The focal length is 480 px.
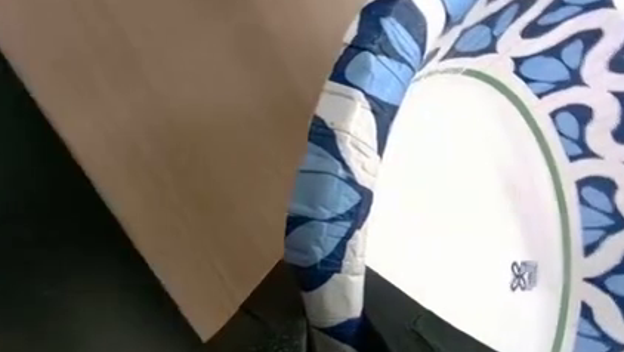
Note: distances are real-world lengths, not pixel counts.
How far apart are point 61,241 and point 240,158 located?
0.253 ft

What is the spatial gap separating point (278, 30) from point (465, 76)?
2.39 inches

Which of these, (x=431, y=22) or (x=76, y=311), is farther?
(x=76, y=311)

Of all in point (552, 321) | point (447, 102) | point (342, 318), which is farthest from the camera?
point (552, 321)

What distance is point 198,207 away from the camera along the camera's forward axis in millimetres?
148

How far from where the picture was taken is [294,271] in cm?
7.9

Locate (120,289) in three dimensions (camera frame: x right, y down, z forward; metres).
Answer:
(-0.074, 0.044, 0.180)

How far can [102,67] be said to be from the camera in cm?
13.5

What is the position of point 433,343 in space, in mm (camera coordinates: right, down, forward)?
(16, 22, 64)

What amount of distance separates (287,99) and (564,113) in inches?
3.55

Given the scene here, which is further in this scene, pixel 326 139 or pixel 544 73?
pixel 544 73

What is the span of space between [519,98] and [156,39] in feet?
0.375

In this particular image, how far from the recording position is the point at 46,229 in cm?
16.8

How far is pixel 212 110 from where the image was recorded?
0.492ft

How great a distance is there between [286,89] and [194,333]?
106mm

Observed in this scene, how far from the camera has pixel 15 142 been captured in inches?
6.44

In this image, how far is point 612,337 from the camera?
0.543ft

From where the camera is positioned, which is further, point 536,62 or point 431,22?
point 536,62

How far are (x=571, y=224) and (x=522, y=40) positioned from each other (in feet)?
0.224

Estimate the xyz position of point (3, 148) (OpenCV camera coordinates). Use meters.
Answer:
(-0.108, -0.010, 0.162)

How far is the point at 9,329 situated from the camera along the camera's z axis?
0.162 m

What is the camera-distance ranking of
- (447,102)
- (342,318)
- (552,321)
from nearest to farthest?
1. (342,318)
2. (447,102)
3. (552,321)

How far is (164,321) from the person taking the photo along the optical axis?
188 mm
